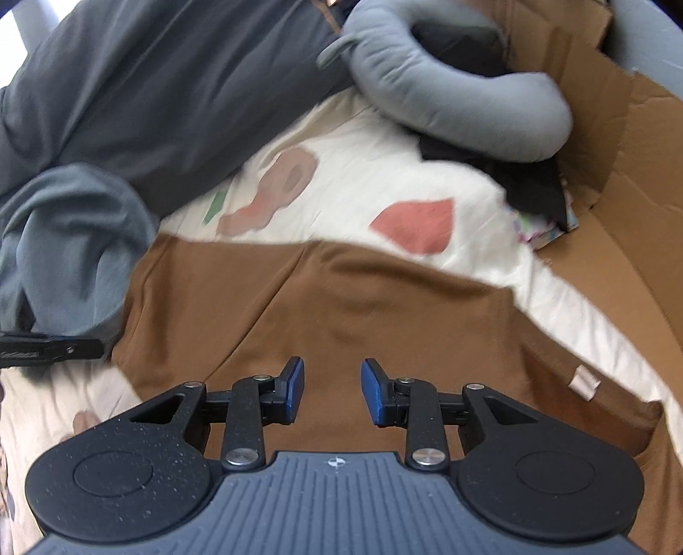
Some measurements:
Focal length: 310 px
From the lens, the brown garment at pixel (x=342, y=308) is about 259 mm away.
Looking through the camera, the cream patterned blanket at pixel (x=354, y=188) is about 290 mm away.
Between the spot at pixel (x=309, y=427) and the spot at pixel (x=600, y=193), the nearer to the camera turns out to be the spot at pixel (x=309, y=427).
